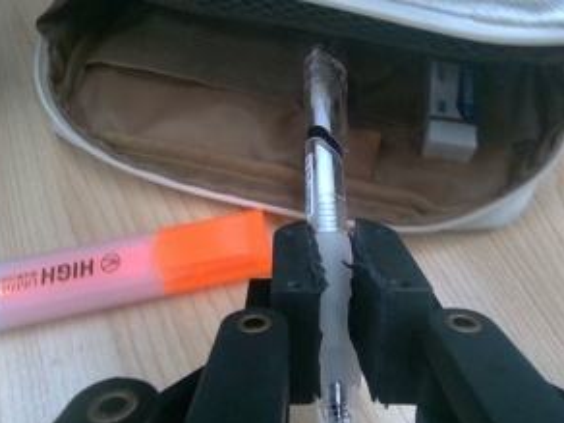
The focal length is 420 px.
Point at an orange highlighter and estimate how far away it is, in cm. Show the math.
Pixel: (60, 284)
Endpoints: (95, 244), (108, 307)
Apparent size = sqrt((108 - 95)**2 + (307 - 244)**2) = 64 px
Physical size ~ 2.3 cm
Distance from the camera = focal length * physical size / apparent size = 420 * 2.3 / 64 = 15.1 cm
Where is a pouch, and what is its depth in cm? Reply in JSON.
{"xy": [169, 76], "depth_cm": 18.7}
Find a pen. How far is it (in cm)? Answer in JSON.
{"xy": [325, 74], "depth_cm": 14.7}
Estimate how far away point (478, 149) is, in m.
0.16
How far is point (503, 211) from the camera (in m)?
0.15
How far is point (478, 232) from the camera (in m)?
0.16
